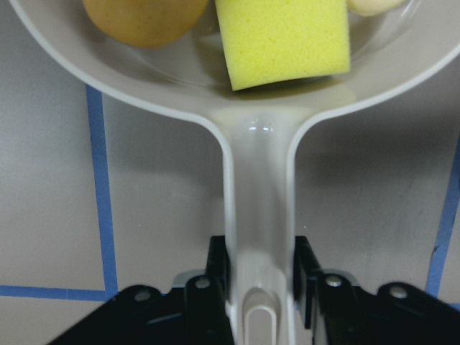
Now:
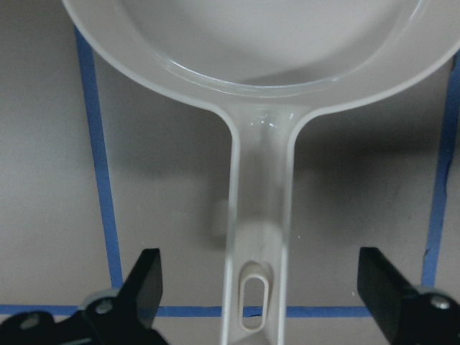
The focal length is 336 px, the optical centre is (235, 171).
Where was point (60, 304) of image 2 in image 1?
[49, 287]
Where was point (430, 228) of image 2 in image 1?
[441, 224]
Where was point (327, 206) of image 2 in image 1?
[336, 197]
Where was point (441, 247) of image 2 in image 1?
[451, 245]
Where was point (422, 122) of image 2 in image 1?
[443, 113]
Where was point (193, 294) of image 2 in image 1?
hidden
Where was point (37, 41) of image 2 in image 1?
out of view
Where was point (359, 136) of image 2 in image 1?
[375, 125]
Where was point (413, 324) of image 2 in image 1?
on the gripper
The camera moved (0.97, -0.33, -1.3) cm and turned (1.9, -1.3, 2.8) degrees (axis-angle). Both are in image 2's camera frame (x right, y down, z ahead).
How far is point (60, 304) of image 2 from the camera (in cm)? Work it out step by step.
Match in image 1: (49, 287)
Lens distortion: small
With the camera's turn undone = (49, 287) rotated by (-1.9, 1.3, -2.8) degrees = (63, 307)
Parallax in x = 63 - 60 = 3 px, too small to triangulate
Depth by eye ~ 26.6 cm
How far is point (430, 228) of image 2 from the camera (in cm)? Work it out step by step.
Match in image 1: (441, 224)
Lens distortion: small
With the camera's turn undone = (441, 224) rotated by (-1.9, 1.3, -2.8) degrees = (455, 226)
Parallax in x = 455 - 430 = 25 px
Pixels from centre = 455 - 235 = 220 px
Depth = (focal length * move right - pixels from centre * move ahead) / parallax = (336 * 0.97 - 220 * (-1.3)) / 25 = (325.92 - (-286)) / 25 = 611.92 / 25 = 24.5 cm
